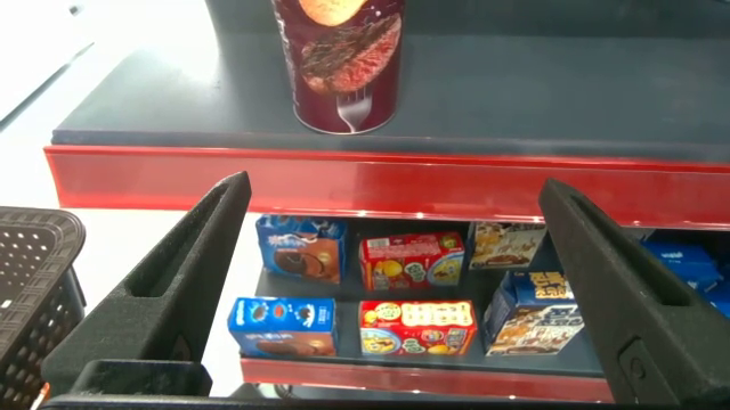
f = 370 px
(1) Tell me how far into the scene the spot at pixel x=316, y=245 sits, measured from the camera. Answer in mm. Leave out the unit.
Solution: 516
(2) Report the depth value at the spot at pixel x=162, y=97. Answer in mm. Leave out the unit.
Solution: 245
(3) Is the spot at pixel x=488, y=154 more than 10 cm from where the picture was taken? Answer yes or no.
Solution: yes
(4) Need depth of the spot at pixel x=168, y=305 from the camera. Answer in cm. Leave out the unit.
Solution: 7.5
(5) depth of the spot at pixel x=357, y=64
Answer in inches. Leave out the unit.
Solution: 7.2
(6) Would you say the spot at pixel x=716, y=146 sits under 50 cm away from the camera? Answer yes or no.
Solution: yes
